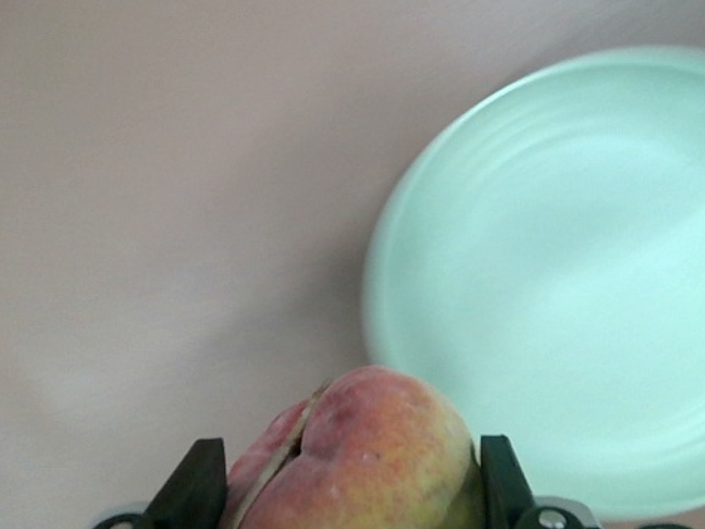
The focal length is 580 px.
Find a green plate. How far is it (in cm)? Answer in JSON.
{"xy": [626, 275], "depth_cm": 28.2}
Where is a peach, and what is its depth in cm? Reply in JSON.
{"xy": [359, 499], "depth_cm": 12.3}
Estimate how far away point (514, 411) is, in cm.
30.7
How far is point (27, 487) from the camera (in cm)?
37.7
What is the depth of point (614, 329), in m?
0.289
